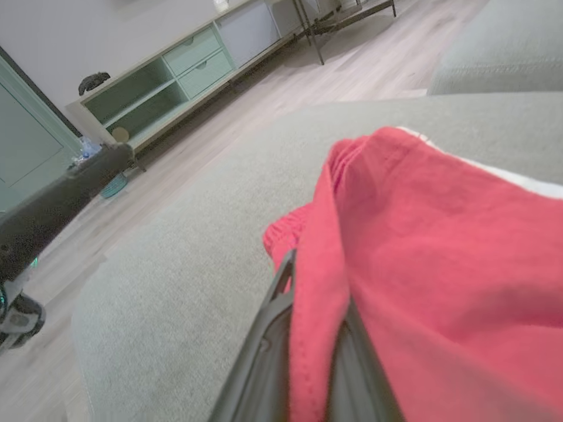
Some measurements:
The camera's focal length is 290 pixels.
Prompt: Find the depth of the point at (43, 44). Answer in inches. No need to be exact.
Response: 70

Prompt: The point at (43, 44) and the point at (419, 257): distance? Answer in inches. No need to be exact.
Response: 94

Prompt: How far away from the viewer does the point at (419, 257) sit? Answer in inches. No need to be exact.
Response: 5

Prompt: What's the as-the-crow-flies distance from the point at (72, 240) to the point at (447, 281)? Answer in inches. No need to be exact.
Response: 78

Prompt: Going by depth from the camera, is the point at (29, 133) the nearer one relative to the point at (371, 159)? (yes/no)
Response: No.

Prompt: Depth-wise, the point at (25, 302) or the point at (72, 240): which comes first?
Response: point at (25, 302)

